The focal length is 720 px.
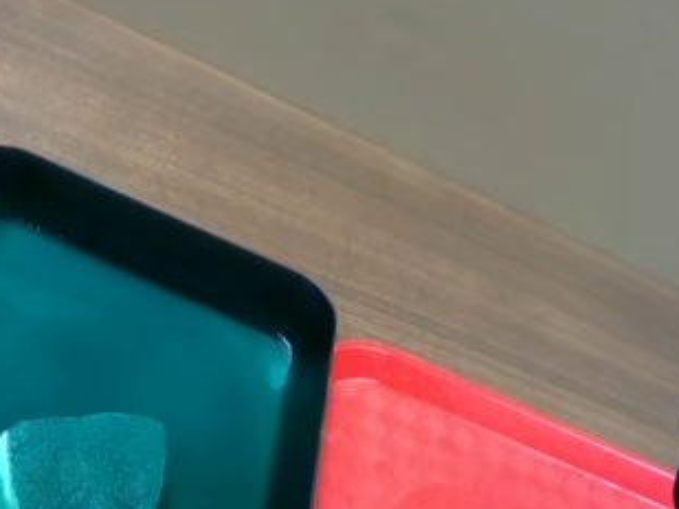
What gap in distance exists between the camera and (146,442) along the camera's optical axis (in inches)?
10.01

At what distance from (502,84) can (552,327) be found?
207mm

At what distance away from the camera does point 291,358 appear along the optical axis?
1.178ft

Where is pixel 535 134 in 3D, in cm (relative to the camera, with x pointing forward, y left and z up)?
(61.3, -16.8, 10.4)

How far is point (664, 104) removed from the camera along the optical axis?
1.943 ft

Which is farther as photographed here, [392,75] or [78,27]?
[392,75]

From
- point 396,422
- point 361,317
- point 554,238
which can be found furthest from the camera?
point 554,238

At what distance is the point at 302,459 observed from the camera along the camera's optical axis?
0.297m

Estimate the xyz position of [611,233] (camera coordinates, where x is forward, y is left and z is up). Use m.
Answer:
(0.665, -0.252, 0.020)

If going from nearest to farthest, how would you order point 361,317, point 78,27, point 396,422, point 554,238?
point 396,422, point 361,317, point 78,27, point 554,238

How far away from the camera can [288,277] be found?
350mm

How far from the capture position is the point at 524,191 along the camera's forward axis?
0.644 metres

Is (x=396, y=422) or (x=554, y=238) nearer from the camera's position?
(x=396, y=422)

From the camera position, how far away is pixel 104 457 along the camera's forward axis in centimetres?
24.2

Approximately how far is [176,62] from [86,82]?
10.0cm

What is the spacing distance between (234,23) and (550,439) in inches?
15.46

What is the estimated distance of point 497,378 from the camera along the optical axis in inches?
17.34

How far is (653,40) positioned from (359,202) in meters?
0.273

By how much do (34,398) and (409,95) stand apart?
0.413m

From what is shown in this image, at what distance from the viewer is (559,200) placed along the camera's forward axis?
25.50 inches

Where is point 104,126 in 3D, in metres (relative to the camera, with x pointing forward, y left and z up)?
(0.451, 0.151, 0.083)

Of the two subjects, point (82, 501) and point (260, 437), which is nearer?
point (82, 501)

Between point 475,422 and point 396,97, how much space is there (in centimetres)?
30.6
